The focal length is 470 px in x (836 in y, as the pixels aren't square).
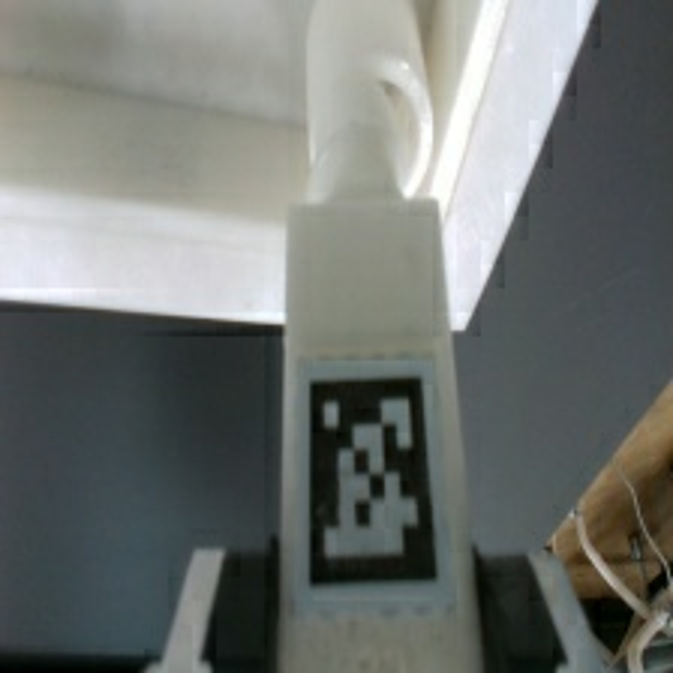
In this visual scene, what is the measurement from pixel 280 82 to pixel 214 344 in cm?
8.7

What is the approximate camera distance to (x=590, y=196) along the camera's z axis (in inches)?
7.27

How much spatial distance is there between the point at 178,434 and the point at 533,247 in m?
0.17

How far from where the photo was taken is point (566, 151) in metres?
0.17

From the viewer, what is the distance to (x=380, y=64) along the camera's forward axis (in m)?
0.10

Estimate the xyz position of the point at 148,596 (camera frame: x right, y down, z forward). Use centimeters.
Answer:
(-13.4, 10.4, 33.3)

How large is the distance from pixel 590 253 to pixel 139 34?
17.7cm

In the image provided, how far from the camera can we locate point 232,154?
0.14 metres

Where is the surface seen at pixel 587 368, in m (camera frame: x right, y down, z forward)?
(0.126, 0.011, 0.244)

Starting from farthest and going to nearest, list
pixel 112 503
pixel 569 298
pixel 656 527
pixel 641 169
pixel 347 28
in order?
pixel 656 527 > pixel 112 503 > pixel 569 298 > pixel 641 169 > pixel 347 28

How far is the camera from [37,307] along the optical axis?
0.19 m

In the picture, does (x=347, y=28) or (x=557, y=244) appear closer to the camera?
(x=347, y=28)

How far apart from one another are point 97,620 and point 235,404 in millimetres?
196

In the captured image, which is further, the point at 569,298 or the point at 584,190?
the point at 569,298

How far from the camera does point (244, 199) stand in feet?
0.45

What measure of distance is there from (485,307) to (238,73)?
0.408ft

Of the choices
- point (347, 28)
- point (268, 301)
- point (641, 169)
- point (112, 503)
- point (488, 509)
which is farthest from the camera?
point (488, 509)

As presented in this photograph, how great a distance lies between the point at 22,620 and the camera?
0.33 metres

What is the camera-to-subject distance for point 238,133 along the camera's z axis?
0.14m

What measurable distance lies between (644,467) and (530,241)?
2.34 meters

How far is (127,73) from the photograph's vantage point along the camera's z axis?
0.451ft

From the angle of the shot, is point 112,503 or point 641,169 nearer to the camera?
point 641,169

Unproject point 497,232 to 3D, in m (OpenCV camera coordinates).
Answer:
(0.047, -0.017, 0.145)
